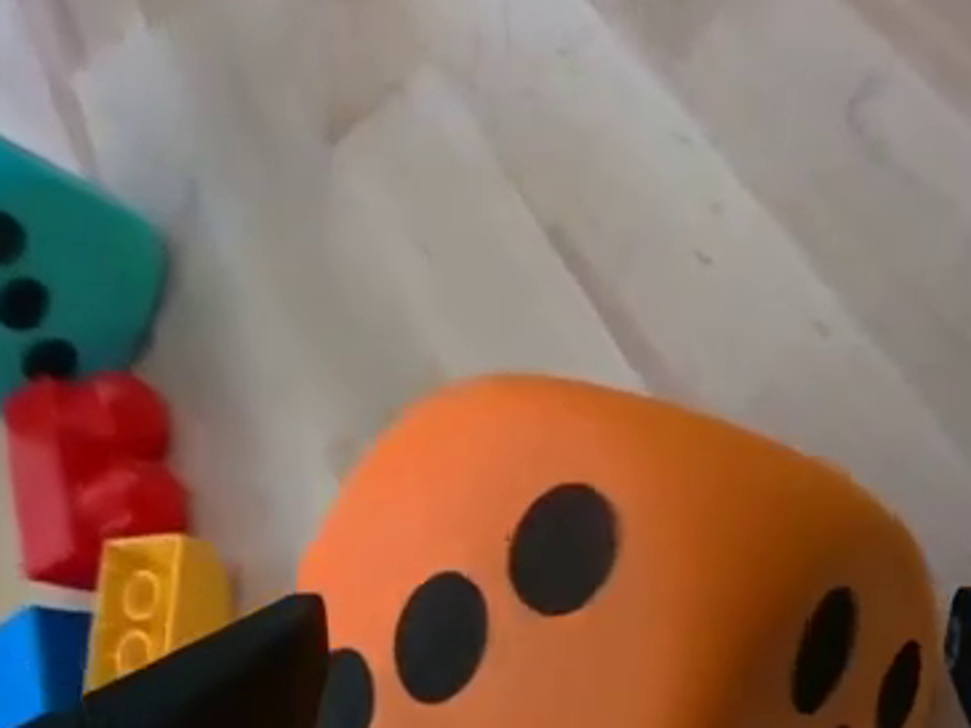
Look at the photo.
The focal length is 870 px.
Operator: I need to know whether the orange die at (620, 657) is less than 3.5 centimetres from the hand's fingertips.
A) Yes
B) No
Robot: A) Yes
